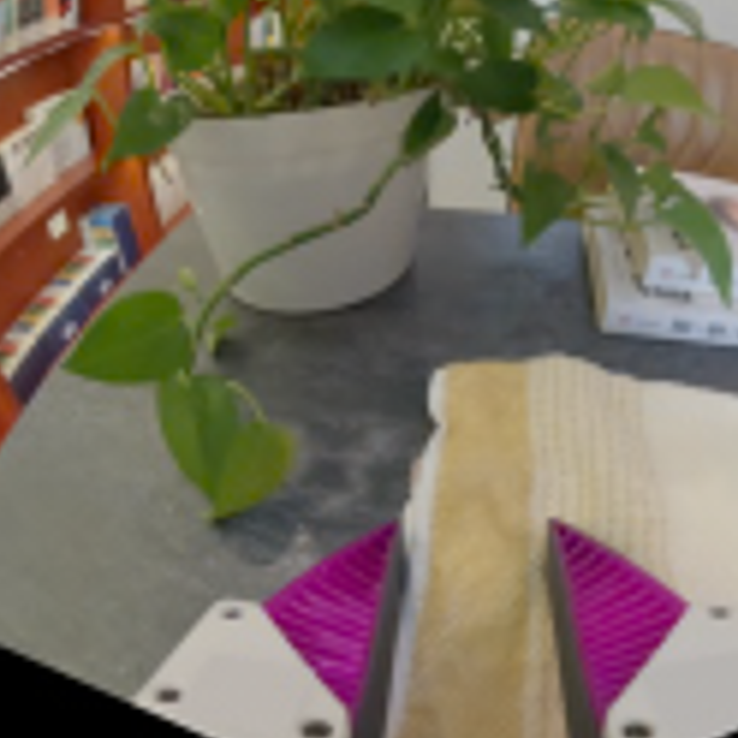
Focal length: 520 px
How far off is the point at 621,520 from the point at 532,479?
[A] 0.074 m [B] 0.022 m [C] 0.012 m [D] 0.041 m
D
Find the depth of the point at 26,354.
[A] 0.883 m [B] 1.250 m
B
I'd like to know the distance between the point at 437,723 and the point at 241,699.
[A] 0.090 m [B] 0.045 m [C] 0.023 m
A
